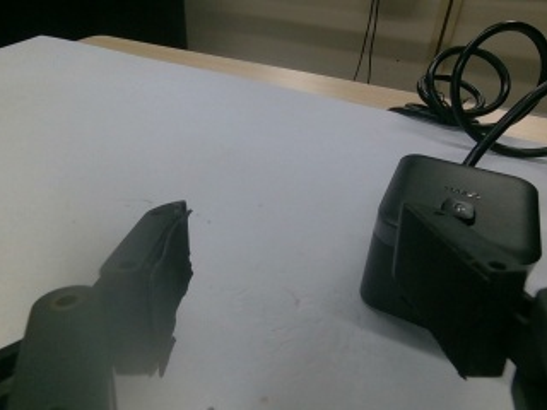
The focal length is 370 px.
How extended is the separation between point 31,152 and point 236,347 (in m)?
0.249

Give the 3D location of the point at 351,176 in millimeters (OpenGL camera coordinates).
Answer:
(55, 20, -269)

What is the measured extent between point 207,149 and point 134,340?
0.785ft

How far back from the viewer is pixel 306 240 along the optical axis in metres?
0.221

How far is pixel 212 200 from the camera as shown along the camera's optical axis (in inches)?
9.80

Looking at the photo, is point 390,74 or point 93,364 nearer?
point 93,364

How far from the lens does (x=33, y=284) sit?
0.196 meters

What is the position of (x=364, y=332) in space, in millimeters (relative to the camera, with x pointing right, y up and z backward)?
(43, -59, -175)

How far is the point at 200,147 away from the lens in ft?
0.990

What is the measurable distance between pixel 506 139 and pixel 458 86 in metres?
0.067

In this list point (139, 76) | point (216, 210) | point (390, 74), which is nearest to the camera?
point (216, 210)

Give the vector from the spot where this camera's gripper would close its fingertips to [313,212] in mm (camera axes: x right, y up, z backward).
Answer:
(21, 1, -127)

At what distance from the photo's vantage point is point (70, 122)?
1.111 ft

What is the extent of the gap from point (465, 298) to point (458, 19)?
1.362 meters

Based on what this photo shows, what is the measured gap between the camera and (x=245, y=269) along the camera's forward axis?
0.204 meters

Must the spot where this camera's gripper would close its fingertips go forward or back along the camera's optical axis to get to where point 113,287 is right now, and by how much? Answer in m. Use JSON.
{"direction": "back", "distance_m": 0.042}

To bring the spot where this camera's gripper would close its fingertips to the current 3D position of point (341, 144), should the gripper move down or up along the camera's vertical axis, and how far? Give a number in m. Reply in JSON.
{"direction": "up", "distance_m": 0.056}

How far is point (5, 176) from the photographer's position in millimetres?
273

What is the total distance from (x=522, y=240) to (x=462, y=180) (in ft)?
0.126

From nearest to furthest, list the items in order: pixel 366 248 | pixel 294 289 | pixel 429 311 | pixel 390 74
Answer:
pixel 429 311
pixel 294 289
pixel 366 248
pixel 390 74

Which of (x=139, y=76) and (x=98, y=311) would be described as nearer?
(x=98, y=311)

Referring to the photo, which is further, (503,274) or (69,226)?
(69,226)

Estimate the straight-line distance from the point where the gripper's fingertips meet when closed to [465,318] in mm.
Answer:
54

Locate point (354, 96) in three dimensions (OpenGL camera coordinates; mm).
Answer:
(90, 121, -418)

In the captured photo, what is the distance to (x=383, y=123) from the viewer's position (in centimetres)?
33.0

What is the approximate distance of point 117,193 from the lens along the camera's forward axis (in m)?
0.256

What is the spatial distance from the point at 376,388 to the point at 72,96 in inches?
15.42
